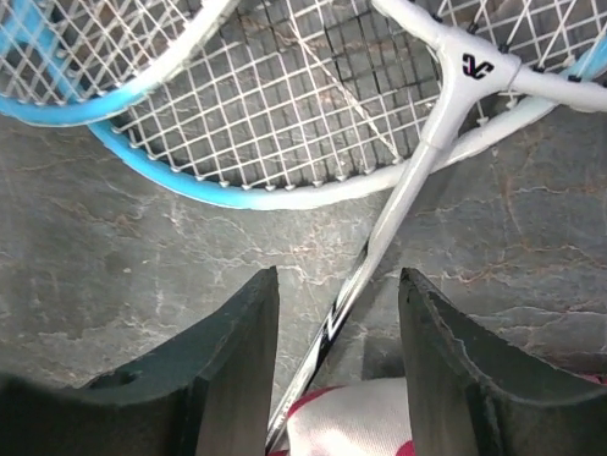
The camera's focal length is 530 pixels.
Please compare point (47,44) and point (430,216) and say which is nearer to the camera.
Point (430,216).
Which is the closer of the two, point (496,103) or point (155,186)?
Point (496,103).
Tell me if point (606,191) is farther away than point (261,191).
No.
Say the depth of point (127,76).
0.207 m.
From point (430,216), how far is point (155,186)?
0.112 m.
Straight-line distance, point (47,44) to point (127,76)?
0.038 m.
